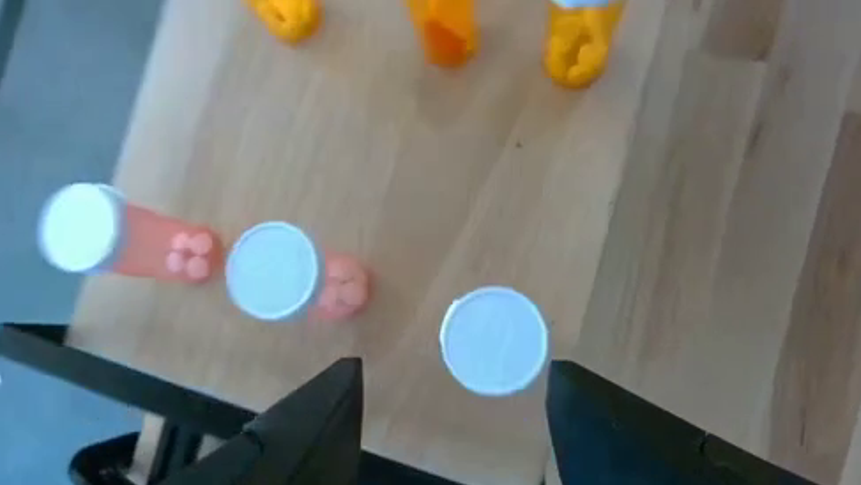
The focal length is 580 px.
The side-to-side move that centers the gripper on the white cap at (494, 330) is 0.01 m to the right.
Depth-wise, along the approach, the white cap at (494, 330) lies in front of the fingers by 0.03 m.
